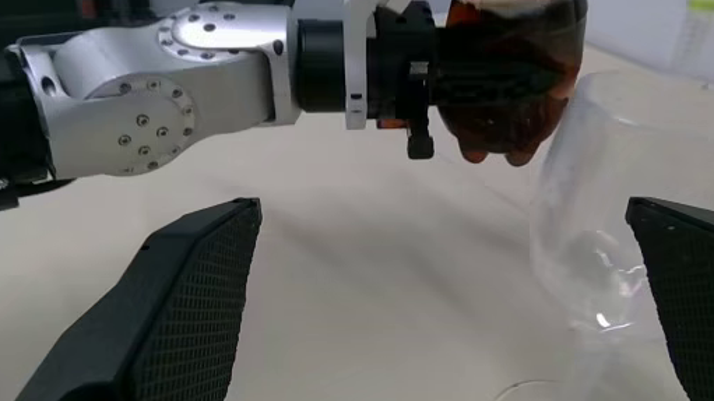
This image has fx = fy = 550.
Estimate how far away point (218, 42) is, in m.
0.254
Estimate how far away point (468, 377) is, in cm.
29.9
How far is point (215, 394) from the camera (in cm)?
7.9
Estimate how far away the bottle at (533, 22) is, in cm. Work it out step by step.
Real size ≈ 6.6 cm
Opposite edges: (448, 14), (585, 27)
Size in pixels = √((585 - 448)² + (27 - 14)²) = 138 px
Distance = focal length × real size / size in pixels = 550 × 6.6 / 138 = 26.3 cm
